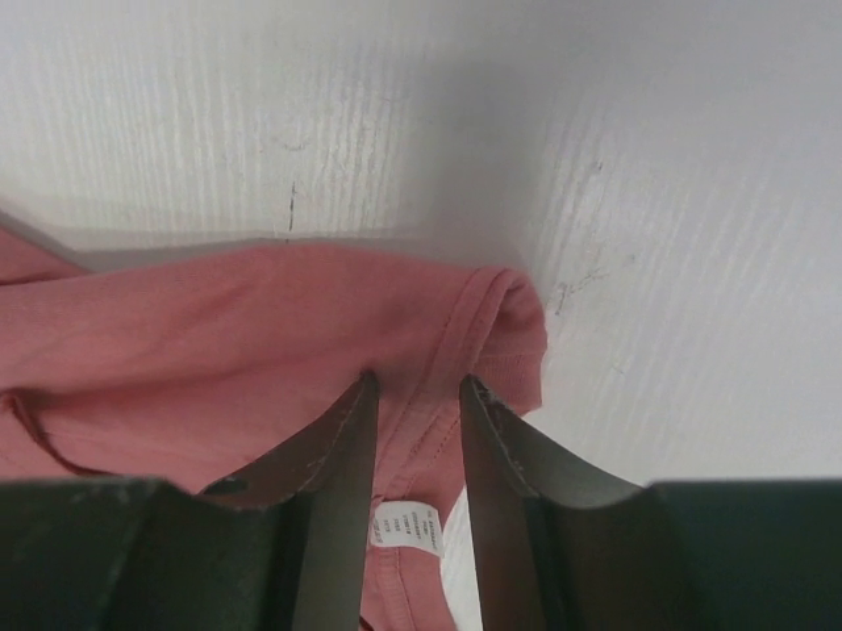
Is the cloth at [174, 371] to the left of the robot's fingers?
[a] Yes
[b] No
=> a
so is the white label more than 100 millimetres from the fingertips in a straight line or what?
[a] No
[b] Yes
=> a
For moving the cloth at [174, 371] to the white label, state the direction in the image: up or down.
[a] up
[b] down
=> b
